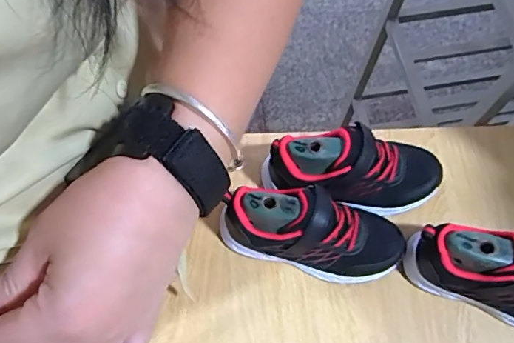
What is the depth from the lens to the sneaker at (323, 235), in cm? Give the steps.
Edges: (225, 203), (402, 257)
Real size across the line of sight ≈ 18.7 cm
Size in pixels = √((402 − 225)² + (257 − 203)²) = 185 px
Focal length ≈ 460 px
Distance = focal length × real size / size in pixels = 460 × 18.7 / 185 = 46.5 cm
